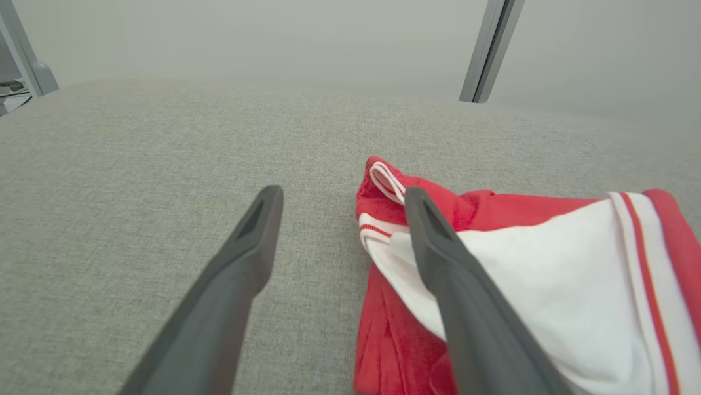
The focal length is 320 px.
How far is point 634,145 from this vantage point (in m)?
0.313

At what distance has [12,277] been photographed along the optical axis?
0.562 feet

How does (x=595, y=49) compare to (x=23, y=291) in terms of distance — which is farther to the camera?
(x=595, y=49)

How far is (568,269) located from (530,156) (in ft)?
0.584

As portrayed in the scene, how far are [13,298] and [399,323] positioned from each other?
198 millimetres

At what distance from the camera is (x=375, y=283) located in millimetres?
175

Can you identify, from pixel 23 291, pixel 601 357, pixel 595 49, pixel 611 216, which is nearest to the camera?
pixel 601 357

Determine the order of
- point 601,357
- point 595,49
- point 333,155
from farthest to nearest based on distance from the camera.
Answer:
point 595,49 > point 333,155 > point 601,357

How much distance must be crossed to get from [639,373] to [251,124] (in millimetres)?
306

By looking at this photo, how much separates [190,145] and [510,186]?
0.261 m

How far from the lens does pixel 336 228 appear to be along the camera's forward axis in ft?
0.680

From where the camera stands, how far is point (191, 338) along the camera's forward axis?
6.3cm

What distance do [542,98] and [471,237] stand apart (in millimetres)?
685

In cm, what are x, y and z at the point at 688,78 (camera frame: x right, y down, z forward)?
(68.8, -23.9, 59.5)

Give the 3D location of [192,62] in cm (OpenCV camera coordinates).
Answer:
(-34.5, -29.6, 68.0)

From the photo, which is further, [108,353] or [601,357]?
[108,353]

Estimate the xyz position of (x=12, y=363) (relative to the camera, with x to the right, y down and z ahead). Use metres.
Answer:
(-0.153, 0.076, 0.142)

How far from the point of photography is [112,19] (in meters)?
0.637

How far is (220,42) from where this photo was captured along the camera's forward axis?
2.117ft

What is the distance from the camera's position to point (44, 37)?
679 millimetres

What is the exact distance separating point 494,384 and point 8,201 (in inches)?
11.98

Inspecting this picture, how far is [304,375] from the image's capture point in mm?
148
